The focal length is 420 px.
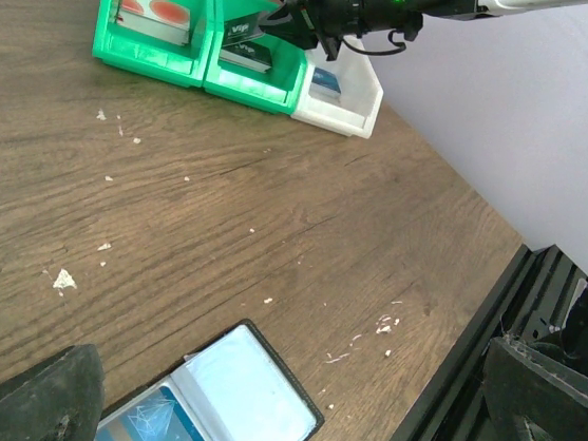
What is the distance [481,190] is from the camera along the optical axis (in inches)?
29.11

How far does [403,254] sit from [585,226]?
1.204 feet

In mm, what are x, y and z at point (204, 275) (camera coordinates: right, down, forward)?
(-79, 49, 365)

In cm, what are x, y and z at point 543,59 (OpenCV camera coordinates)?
(37.7, -24.3, 61.9)

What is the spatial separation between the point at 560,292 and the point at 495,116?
296 millimetres

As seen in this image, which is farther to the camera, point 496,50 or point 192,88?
point 496,50

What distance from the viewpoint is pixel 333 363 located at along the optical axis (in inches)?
14.54

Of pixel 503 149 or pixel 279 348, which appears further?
pixel 503 149

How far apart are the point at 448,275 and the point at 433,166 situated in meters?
0.229

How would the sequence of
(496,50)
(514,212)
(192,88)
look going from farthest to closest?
(514,212), (496,50), (192,88)

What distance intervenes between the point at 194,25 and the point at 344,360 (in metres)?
0.456

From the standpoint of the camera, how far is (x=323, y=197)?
1.652ft

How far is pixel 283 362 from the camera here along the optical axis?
342 mm

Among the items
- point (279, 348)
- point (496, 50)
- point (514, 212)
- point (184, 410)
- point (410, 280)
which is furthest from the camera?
point (514, 212)

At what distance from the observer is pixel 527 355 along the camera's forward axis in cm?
8.1

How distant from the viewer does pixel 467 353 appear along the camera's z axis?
1.492 ft

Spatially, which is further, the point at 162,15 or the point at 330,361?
the point at 162,15

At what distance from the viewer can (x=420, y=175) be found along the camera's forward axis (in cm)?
64.2

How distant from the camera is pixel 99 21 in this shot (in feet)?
1.408

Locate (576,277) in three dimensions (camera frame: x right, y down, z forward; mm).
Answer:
(454, 92, 660)

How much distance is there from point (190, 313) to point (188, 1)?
44.8cm

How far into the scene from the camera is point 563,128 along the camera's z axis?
2.072ft

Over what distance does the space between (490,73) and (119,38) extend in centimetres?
55.9
